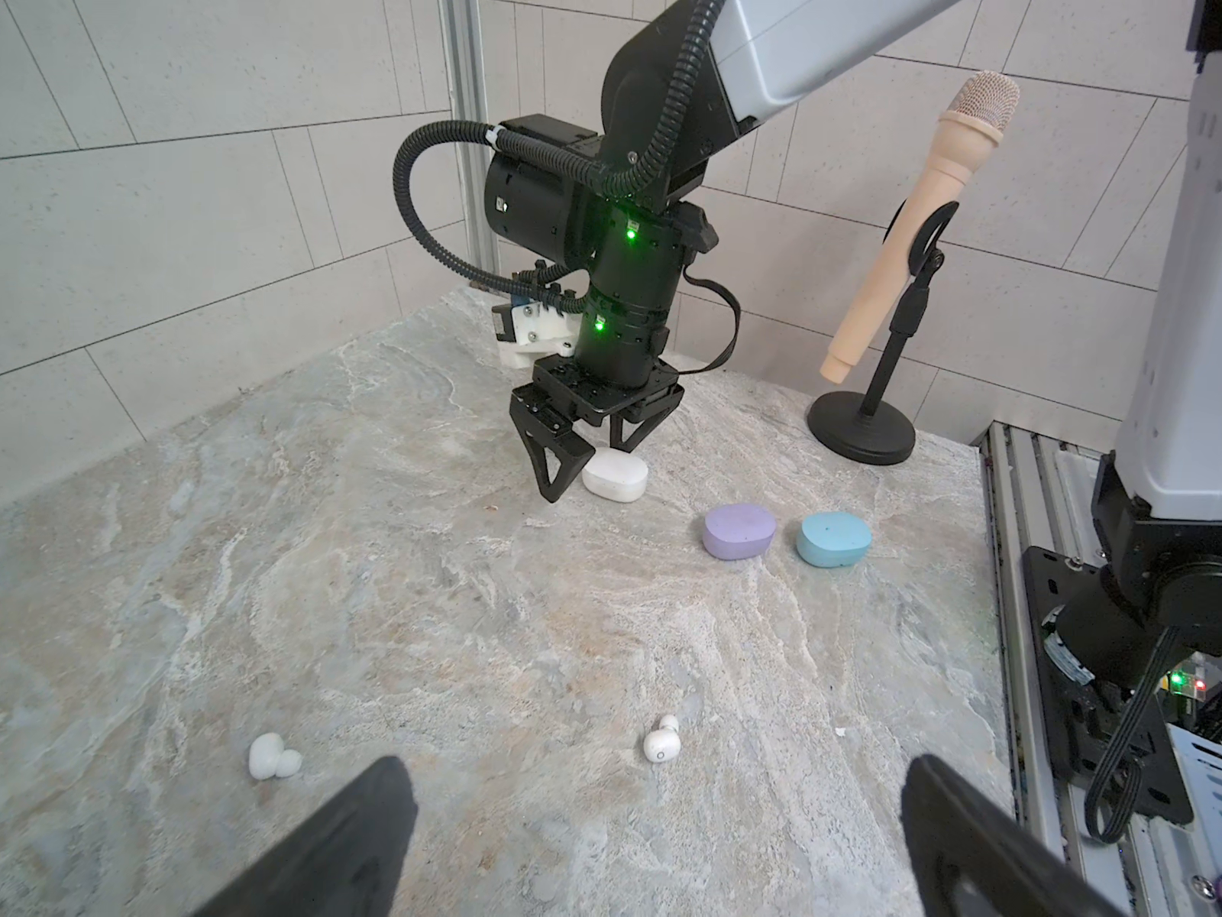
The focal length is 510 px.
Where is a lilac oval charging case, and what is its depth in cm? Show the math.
Location: (738, 533)
Opposite edges: (703, 531), (774, 531)
Size in pixels = 774 - 703 = 71 px
Real size: about 5.8 cm
Distance = focal length * real size / size in pixels = 510 * 5.8 / 71 = 41.7 cm
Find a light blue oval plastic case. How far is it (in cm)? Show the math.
Location: (835, 536)
Opposite edges: (797, 539), (871, 539)
Size in pixels = 871 - 797 = 74 px
Real size: about 6.0 cm
Distance = focal length * real size / size in pixels = 510 * 6.0 / 74 = 41.4 cm
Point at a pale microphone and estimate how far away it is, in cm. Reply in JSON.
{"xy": [973, 122], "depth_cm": 37.9}
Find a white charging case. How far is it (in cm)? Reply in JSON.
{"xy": [616, 472], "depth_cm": 44.4}
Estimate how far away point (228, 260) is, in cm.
49.1
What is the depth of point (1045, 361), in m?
0.563
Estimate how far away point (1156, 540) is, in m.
0.272
